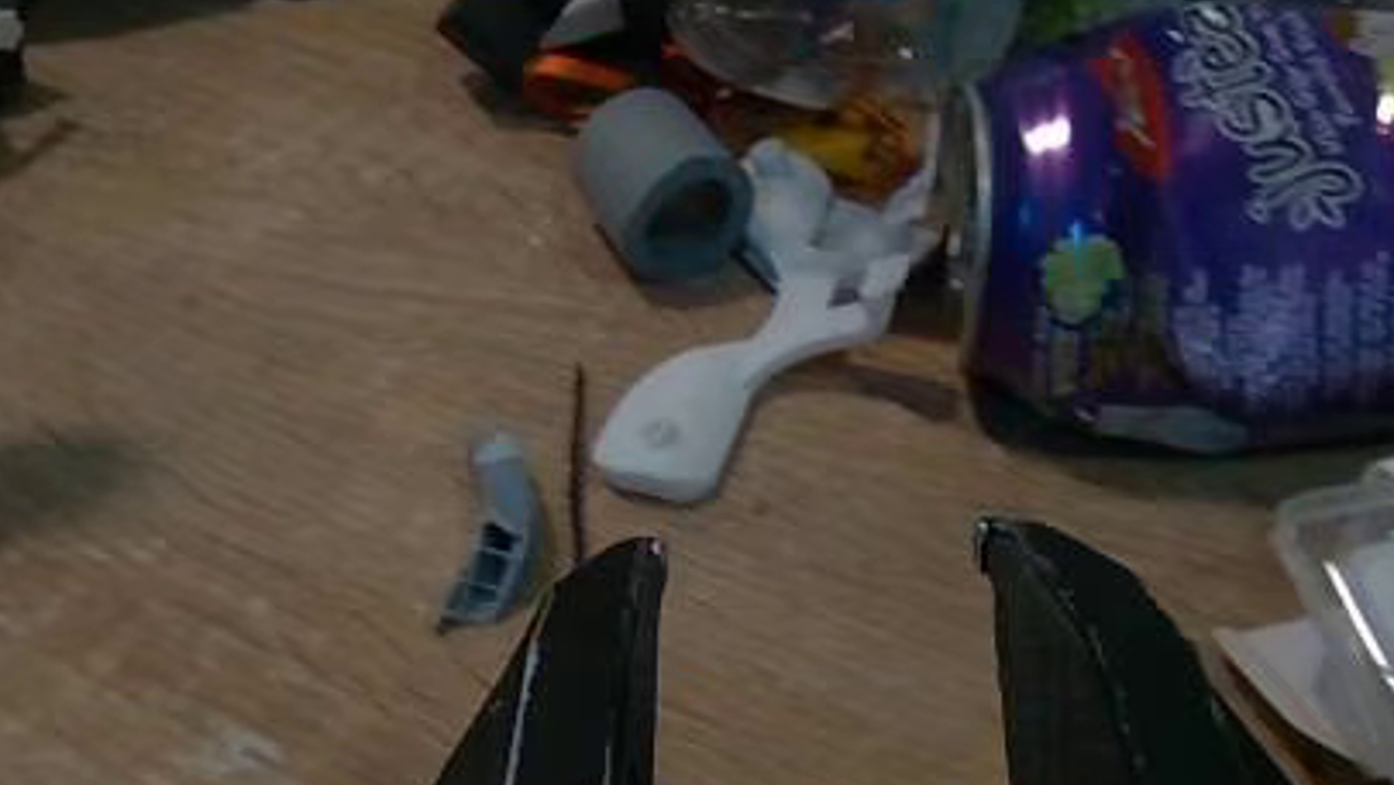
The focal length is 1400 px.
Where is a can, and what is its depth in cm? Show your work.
Pixel: (1292, 218)
Edge pixels: (1284, 5), (1321, 441)
Size in pixels = √((1321 − 1284)² + (441 − 5)²) = 438 px
Actual size ≈ 7.3 cm
Depth = focal length × actual size ÷ size in pixels = 1400 × 7.3 ÷ 438 = 23.3 cm
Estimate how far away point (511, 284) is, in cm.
30.5
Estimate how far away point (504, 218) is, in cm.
33.2
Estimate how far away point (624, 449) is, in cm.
24.2
